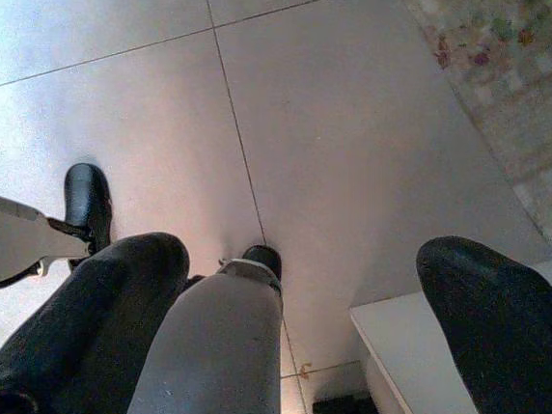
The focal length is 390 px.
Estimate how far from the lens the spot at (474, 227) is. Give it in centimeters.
That's 60.8 cm.
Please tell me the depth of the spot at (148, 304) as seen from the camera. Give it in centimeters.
That's 8.1 cm.
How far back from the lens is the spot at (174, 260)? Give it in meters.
Estimated at 0.101 m.
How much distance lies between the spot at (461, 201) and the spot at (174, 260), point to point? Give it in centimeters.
I get 59.5 cm.
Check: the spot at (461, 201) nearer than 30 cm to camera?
No.
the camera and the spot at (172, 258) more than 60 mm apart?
Yes.
